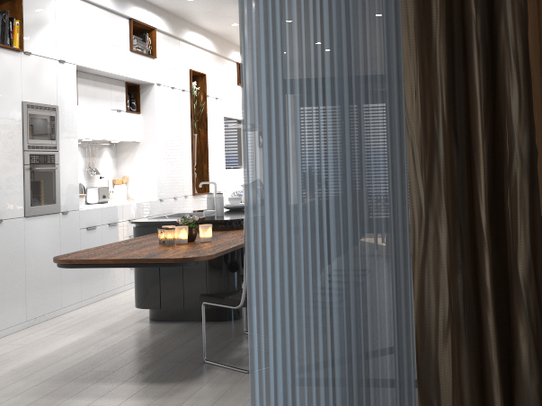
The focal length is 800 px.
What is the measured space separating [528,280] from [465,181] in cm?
34

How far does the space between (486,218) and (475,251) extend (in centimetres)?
10

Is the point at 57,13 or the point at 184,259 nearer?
the point at 184,259

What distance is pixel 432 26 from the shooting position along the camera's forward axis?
2.26 metres

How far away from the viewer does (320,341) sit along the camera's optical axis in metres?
2.50

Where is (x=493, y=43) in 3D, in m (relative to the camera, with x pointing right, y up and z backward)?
(0.66, 0.47, -2.29)

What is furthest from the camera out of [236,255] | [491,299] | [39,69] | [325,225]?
[39,69]

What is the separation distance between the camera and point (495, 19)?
226 cm

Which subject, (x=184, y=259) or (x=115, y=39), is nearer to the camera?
(x=184, y=259)

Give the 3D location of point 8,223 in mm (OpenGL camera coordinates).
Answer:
(-2177, -159, -6864)

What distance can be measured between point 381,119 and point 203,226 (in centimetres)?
350

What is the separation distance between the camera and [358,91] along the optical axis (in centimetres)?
246

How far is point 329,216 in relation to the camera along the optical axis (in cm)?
251

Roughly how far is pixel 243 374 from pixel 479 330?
10.3ft

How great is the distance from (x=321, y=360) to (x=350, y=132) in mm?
713

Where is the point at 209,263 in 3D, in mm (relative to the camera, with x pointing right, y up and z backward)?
(-510, -507, -6849)

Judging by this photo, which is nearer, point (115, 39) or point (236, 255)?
point (236, 255)

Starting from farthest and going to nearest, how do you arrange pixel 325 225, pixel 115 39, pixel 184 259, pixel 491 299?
pixel 115 39 → pixel 184 259 → pixel 325 225 → pixel 491 299

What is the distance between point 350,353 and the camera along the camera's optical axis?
251 cm

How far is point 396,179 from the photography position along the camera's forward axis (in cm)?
245

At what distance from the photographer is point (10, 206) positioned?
6.89 metres

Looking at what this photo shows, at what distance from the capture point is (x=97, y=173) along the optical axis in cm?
942

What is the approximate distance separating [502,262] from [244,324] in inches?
170
